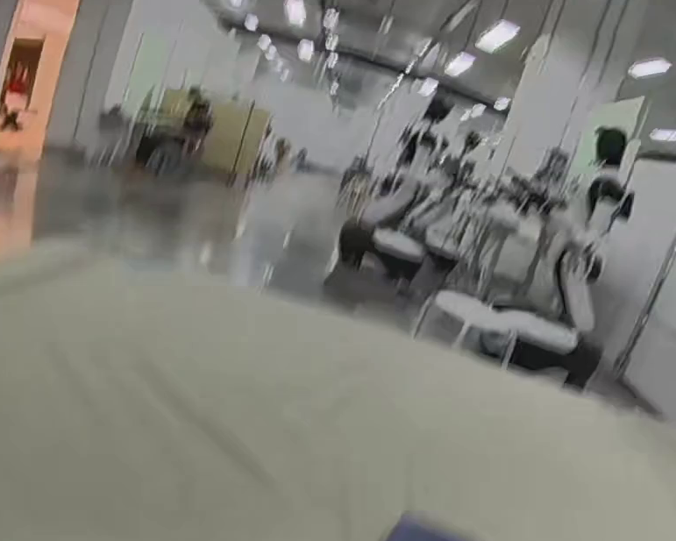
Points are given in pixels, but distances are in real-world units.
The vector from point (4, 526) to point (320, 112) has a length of 826 centimetres.
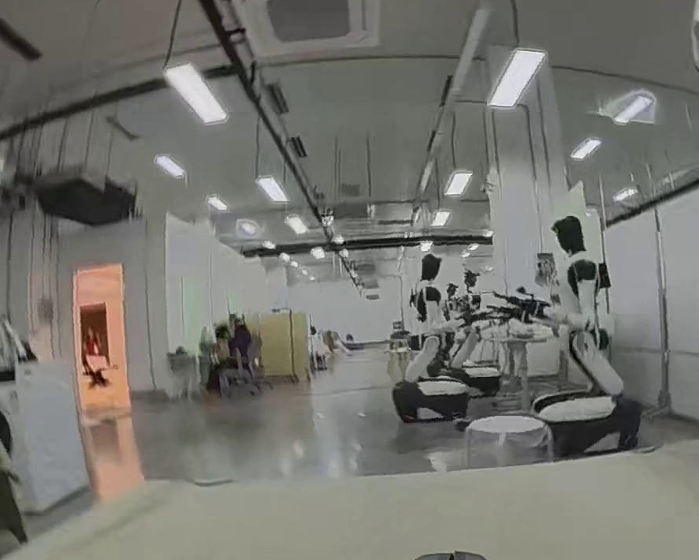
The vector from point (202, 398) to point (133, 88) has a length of 472 centimetres.
